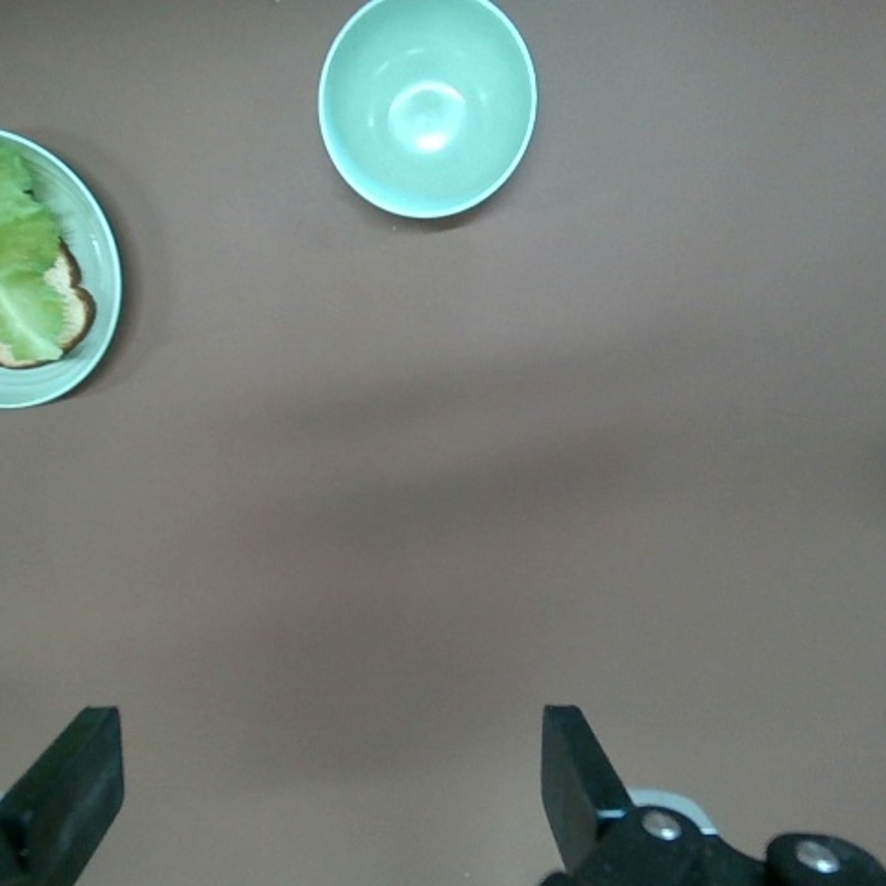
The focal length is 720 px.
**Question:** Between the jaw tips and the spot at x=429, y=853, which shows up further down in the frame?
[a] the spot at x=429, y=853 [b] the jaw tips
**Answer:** [a]

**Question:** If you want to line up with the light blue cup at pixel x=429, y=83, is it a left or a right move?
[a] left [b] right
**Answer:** [b]

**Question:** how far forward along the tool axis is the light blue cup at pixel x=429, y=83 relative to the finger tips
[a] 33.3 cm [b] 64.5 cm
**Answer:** [a]

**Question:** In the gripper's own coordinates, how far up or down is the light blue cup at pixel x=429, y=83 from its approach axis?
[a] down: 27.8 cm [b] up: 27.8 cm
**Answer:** [b]

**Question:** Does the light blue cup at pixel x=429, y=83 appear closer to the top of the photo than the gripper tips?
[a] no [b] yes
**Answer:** [b]

